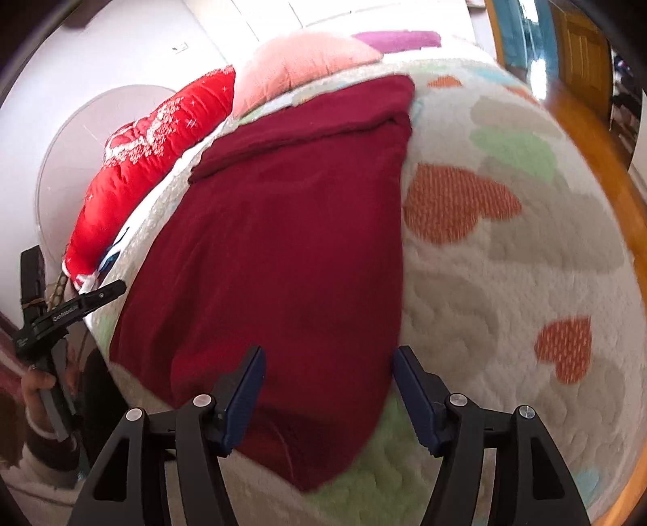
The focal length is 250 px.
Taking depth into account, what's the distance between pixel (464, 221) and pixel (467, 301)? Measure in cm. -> 5.8 cm
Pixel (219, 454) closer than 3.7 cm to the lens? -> no
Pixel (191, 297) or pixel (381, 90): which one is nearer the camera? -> pixel (191, 297)
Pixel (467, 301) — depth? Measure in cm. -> 12.1 cm
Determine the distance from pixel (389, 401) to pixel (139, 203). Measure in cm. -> 75.8 cm
